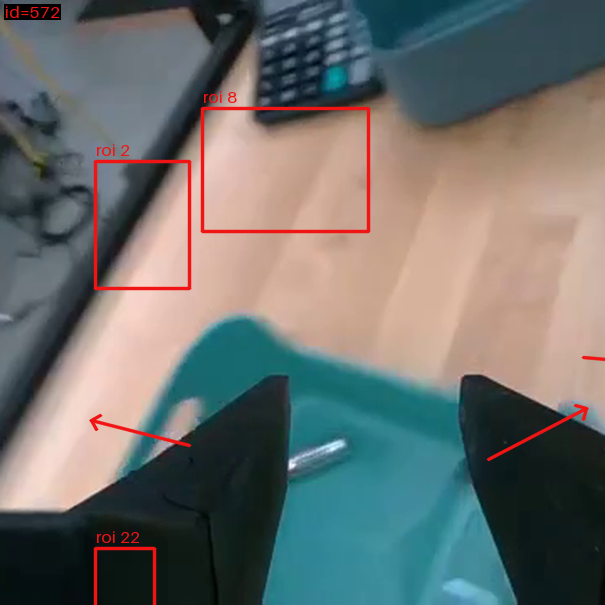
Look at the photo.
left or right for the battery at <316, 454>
Easy: left.
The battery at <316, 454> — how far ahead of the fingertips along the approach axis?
About 0.155 meters.
